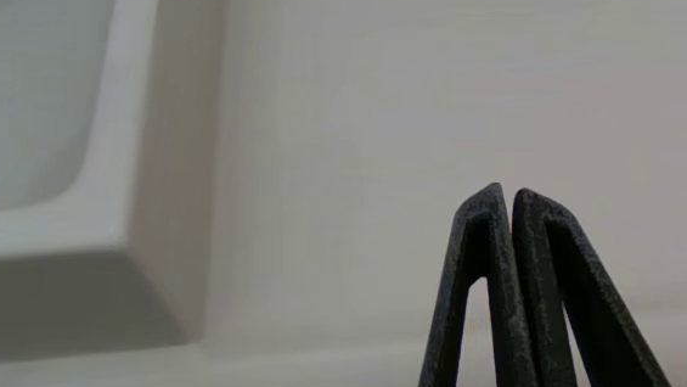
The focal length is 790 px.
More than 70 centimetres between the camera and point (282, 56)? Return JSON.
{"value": false}
